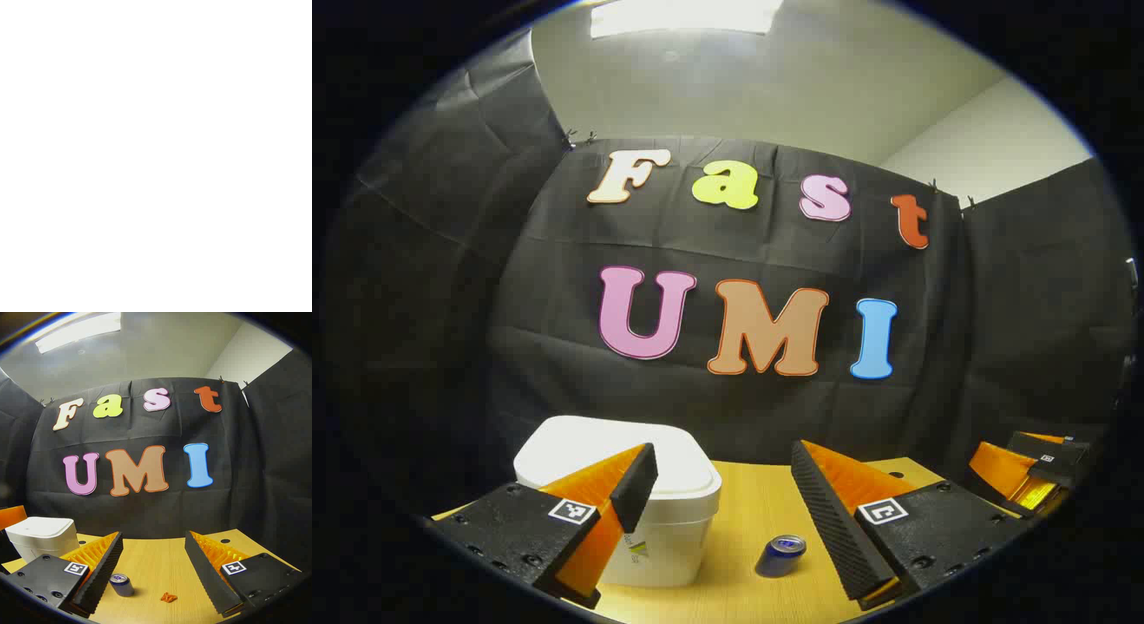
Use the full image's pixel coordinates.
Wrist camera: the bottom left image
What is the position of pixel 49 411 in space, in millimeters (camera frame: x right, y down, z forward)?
(-1003, -661, 977)

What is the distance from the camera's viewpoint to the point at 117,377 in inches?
44.56

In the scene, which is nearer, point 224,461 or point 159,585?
point 159,585

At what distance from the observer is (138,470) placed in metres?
0.847

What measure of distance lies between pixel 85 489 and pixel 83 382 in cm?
133.4

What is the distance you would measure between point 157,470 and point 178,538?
0.504 metres

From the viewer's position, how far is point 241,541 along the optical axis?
59.2 centimetres

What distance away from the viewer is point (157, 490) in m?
0.829

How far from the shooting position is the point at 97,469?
2.805 ft

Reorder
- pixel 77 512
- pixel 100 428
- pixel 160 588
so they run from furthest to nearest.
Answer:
pixel 100 428 → pixel 77 512 → pixel 160 588

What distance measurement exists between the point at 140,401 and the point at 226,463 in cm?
76.8

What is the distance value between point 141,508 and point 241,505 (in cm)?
66.1

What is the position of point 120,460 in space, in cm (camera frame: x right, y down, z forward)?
(-22.0, -5.8, 85.9)

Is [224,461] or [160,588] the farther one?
[224,461]

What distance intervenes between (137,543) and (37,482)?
0.936 m

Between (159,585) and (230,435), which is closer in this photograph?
(159,585)

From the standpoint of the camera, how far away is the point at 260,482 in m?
0.817

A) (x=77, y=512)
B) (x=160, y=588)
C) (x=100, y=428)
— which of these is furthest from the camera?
(x=100, y=428)

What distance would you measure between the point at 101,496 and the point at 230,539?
85.0cm

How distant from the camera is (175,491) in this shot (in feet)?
2.713

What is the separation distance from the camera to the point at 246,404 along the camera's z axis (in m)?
0.931

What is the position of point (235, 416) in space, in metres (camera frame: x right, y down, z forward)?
(0.600, -0.462, 0.895)

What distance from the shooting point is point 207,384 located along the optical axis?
98.0 centimetres
